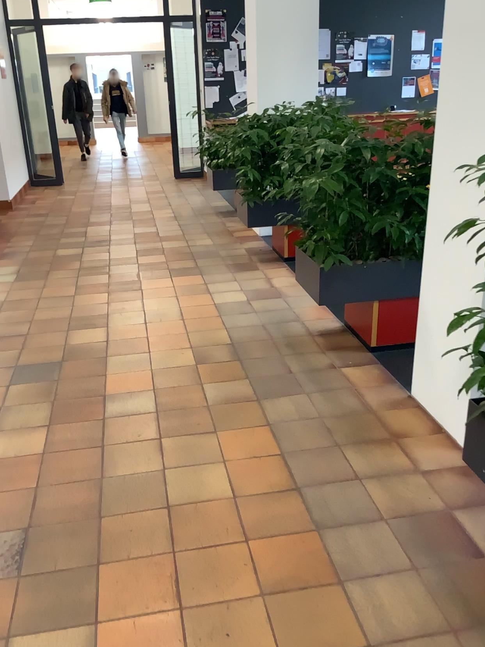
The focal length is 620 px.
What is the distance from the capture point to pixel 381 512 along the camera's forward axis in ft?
7.38

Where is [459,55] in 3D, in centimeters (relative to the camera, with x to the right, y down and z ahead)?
(80, -99, 233)

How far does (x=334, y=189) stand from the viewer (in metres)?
3.10

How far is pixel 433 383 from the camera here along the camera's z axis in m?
2.81

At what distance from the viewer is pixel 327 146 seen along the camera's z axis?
3168 mm

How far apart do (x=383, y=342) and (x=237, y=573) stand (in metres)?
1.84

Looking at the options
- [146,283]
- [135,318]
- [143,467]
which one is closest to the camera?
[143,467]

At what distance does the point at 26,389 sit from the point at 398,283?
81.1 inches

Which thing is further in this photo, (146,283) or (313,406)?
(146,283)

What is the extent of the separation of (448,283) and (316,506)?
102cm

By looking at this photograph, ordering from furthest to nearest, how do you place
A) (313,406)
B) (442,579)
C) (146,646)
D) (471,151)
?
(313,406)
(471,151)
(442,579)
(146,646)

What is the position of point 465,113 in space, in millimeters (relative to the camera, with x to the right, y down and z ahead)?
(826, -776, 2331)

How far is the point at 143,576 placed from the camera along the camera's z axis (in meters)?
1.99

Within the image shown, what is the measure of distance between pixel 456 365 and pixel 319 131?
4.86 ft

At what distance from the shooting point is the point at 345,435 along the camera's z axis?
2.75m

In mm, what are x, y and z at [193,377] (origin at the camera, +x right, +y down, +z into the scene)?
(-263, 289, 3337)

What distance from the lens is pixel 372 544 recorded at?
209cm

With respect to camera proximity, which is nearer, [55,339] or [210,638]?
[210,638]

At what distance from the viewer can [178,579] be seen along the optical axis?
198 cm

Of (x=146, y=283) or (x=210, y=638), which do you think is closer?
(x=210, y=638)

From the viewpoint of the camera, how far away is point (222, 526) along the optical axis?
87.1 inches

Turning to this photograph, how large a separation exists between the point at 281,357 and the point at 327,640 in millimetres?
1953

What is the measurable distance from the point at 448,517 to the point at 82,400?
71.6 inches
